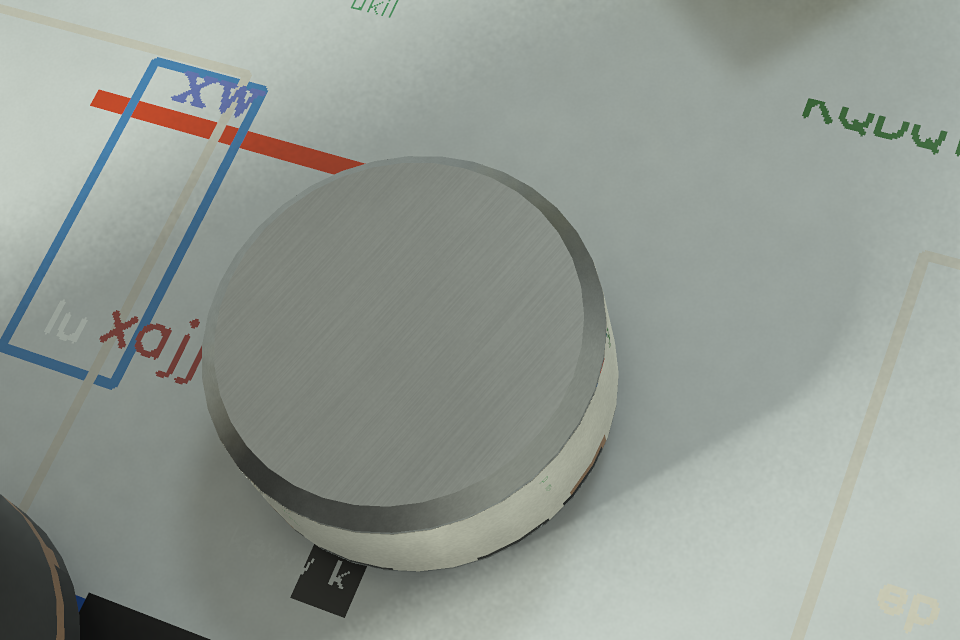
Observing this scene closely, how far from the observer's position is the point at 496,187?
1.141 feet

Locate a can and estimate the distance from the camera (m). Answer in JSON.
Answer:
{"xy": [413, 363], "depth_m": 0.334}

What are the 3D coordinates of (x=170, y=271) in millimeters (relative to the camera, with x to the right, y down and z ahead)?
(-73, -12, 394)

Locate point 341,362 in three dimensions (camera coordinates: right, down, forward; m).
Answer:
(-0.028, 0.009, 0.337)

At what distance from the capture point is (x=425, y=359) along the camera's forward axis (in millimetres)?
334

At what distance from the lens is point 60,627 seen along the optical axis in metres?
0.342

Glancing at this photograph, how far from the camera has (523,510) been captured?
0.334 meters

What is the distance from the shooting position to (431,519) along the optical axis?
0.322 m

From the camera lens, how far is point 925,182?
371 millimetres

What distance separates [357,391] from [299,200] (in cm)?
4.7

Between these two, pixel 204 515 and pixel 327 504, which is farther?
pixel 204 515

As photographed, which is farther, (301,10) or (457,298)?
(301,10)

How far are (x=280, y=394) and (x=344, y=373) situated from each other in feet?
0.045

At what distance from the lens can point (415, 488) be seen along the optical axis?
0.322 metres

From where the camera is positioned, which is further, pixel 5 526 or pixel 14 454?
pixel 14 454

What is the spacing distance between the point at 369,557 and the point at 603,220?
0.315 ft

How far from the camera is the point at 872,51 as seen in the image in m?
0.387

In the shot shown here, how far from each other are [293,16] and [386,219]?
9.4 cm
